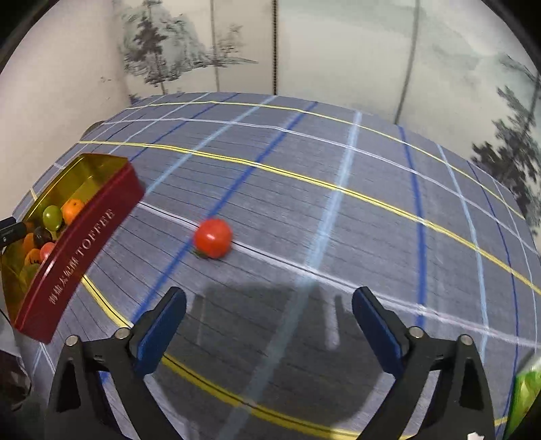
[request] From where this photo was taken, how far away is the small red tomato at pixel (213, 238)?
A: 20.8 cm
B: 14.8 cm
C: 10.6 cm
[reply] B
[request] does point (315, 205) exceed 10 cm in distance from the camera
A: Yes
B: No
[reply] A
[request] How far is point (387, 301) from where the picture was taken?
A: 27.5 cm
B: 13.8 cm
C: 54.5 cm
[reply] B
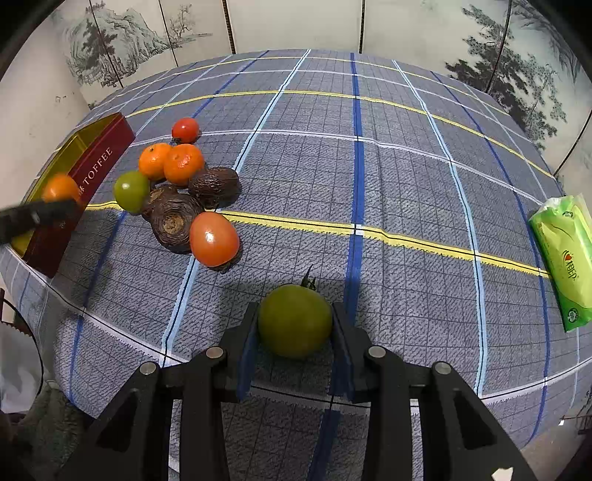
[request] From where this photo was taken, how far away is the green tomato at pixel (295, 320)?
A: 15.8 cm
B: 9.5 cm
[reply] B
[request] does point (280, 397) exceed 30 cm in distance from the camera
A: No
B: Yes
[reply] A
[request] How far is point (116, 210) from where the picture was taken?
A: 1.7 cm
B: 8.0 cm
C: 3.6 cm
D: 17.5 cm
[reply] D
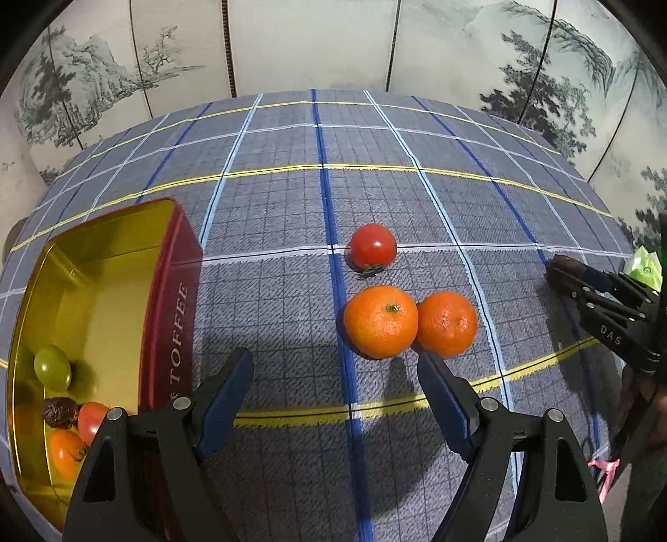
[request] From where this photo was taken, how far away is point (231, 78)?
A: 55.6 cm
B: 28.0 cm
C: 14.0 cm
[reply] A
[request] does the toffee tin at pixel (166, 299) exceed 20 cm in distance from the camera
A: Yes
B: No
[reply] B
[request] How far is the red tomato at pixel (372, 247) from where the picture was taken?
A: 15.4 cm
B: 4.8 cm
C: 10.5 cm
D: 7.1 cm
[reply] A
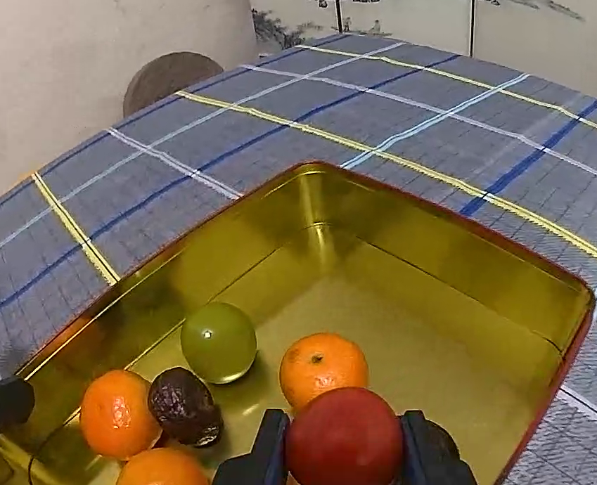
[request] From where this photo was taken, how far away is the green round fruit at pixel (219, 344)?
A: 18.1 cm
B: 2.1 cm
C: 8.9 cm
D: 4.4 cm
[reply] A
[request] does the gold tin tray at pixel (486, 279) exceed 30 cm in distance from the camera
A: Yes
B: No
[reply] B
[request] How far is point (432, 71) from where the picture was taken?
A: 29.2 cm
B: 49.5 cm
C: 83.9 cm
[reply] B
